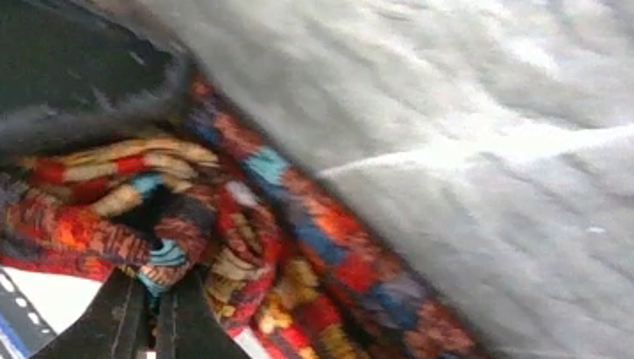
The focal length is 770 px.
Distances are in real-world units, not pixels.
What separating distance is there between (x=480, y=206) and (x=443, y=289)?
0.020 meters

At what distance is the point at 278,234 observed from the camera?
5.26 inches

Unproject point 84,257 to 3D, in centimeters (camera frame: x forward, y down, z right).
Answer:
(12.7, 1.3, -4.0)

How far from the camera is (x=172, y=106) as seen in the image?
0.123 meters

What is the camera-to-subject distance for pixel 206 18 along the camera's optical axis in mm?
123

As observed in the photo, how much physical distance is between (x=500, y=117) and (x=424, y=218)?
25 millimetres

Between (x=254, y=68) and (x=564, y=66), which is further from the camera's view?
(x=254, y=68)

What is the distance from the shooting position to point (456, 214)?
11.2 cm

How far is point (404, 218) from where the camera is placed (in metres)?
0.120

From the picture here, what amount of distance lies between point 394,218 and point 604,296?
3.2 centimetres

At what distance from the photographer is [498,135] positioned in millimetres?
99

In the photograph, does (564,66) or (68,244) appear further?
(68,244)

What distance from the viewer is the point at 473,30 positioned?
0.303 ft

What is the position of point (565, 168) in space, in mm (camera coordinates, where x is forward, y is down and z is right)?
(95, -1, 28)

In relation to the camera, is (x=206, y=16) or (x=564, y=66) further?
(x=206, y=16)

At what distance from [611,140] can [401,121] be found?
1.11 inches

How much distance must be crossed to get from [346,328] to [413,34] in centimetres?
5.9

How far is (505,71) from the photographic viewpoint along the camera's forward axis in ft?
0.304

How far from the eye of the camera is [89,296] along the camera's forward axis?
0.835 ft

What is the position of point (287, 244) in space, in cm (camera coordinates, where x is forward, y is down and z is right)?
(13.5, 1.1, -0.6)

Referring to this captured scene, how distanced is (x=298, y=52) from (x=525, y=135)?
1.38 inches
